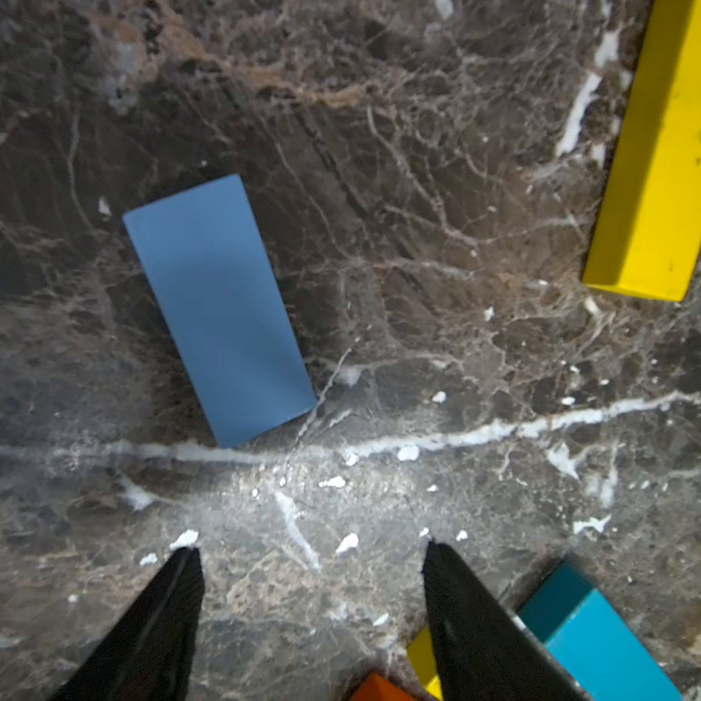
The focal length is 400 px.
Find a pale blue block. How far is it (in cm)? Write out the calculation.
Location: (197, 241)
Edges: (179, 193), (274, 427)
Size in pixels = sqrt((274 - 179)^2 + (427 - 193)^2) = 253 px
Real size: about 6.0 cm
Depth = focal length * real size / size in pixels = 400 * 6.0 / 253 = 9.5 cm
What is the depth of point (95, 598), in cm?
11.9
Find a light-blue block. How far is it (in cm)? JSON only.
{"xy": [569, 616], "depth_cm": 14.8}
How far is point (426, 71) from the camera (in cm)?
11.4
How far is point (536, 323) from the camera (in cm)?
13.8
